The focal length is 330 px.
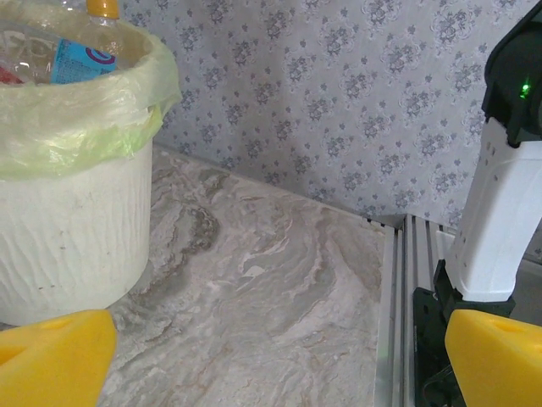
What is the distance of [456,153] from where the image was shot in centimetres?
62.8

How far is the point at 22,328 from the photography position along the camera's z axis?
7.8 centimetres

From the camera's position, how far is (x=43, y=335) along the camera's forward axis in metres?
0.074

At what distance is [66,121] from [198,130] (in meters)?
0.546

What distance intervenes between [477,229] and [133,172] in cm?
35.7

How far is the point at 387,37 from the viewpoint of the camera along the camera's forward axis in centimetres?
56.1

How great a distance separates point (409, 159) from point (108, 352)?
66.4 cm

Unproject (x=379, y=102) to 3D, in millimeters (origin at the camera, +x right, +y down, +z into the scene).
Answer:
(197, -191, 622)

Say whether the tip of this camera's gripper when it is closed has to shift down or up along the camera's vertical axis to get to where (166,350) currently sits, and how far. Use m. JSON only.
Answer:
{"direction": "down", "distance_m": 0.142}

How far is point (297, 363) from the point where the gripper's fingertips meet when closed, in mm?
365

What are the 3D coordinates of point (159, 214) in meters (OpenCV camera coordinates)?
(-0.202, 0.018, 0.579)

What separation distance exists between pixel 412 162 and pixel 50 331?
680mm

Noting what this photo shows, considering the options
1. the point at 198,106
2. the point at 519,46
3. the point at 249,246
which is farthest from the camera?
the point at 198,106

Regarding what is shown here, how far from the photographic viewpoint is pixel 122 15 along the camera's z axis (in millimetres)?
677

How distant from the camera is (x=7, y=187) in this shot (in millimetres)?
253

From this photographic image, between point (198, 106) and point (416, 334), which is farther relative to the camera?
point (198, 106)

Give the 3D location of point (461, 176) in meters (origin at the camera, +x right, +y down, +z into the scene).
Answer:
(0.367, -0.053, 0.648)

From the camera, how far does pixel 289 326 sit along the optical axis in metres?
0.457

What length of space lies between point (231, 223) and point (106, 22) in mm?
349

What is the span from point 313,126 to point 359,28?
0.197m

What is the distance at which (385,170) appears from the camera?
0.688m

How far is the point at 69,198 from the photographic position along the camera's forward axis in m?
0.289

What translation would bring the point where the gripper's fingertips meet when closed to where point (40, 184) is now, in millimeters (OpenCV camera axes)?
(-189, -51, 170)

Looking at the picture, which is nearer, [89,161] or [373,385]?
[89,161]

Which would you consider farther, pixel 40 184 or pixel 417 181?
pixel 417 181

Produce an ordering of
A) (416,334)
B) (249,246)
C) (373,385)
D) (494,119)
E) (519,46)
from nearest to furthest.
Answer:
1. (519,46)
2. (494,119)
3. (373,385)
4. (416,334)
5. (249,246)

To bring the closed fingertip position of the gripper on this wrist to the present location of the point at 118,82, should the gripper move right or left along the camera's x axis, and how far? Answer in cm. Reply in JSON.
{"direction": "left", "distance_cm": 12.6}
